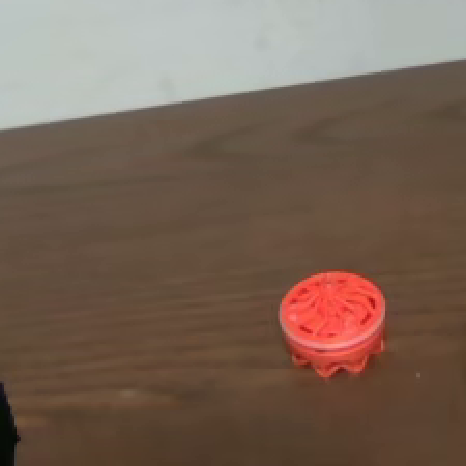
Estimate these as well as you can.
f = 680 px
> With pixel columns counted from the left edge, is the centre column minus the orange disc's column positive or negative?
Negative
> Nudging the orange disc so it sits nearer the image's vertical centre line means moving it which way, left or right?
Left
